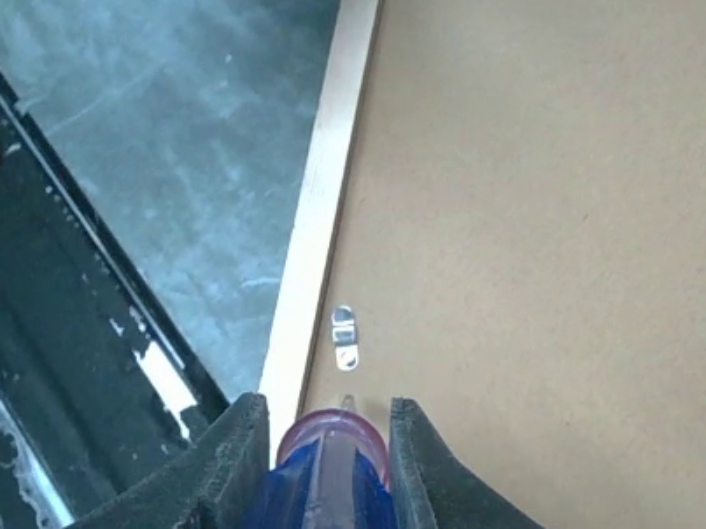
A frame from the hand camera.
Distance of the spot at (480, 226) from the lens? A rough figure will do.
28 cm
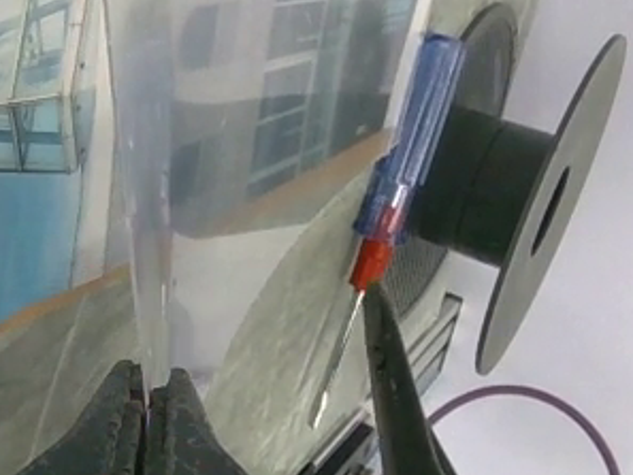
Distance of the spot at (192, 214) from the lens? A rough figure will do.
27 cm
